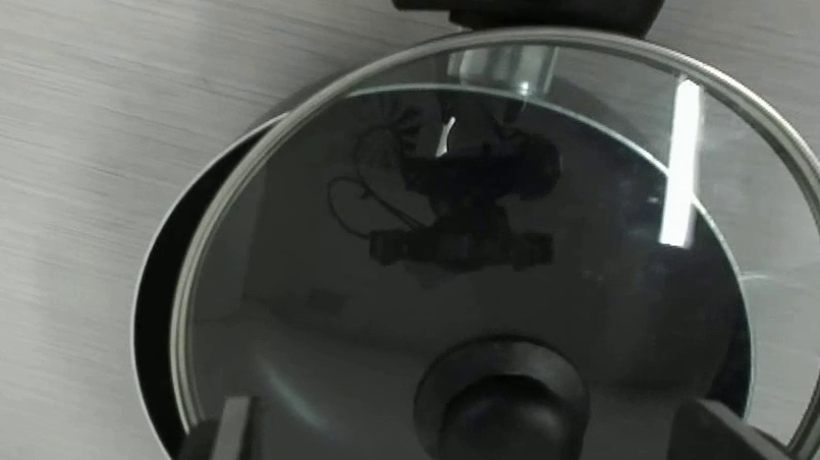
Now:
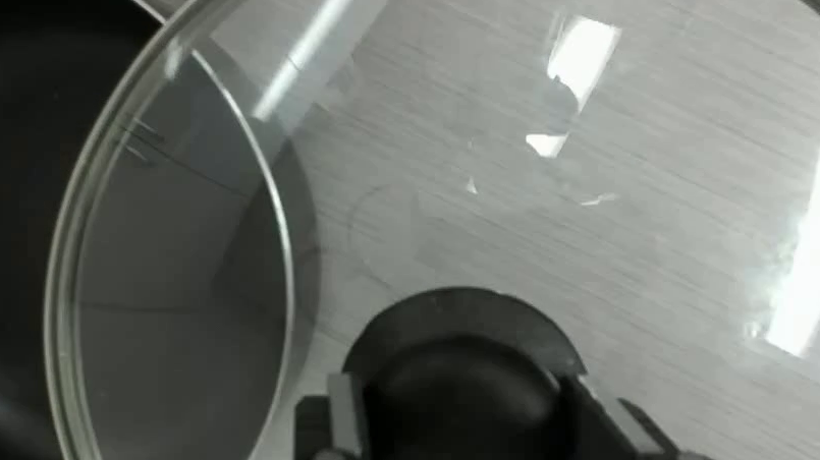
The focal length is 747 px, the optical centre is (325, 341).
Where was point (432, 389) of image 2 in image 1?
moved
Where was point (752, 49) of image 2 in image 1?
out of view
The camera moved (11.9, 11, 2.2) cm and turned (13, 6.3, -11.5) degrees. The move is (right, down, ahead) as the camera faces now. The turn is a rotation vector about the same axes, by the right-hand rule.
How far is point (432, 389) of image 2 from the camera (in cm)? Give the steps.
Match in image 1: it moved, so can't triangulate
Depth ≈ 15.5 cm
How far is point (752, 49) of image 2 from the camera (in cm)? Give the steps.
Match in image 1: out of view, so can't triangulate
Depth ≈ 31.8 cm
